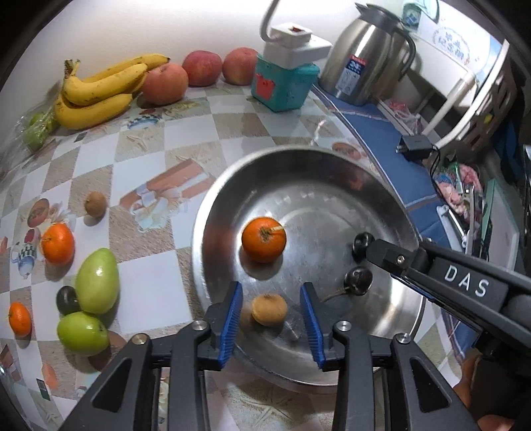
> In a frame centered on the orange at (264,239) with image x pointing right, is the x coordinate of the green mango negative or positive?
negative
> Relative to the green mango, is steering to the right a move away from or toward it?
away from
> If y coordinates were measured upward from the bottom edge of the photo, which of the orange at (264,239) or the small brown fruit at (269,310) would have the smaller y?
the small brown fruit
